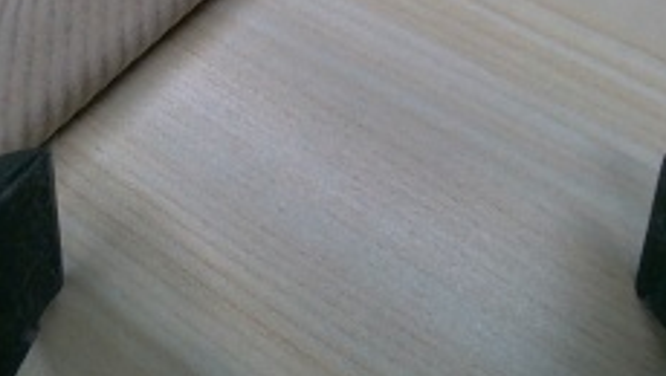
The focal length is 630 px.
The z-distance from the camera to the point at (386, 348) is 10.0 cm.
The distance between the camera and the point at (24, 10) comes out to 11.0 cm.
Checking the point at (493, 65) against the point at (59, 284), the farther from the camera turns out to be the point at (493, 65).
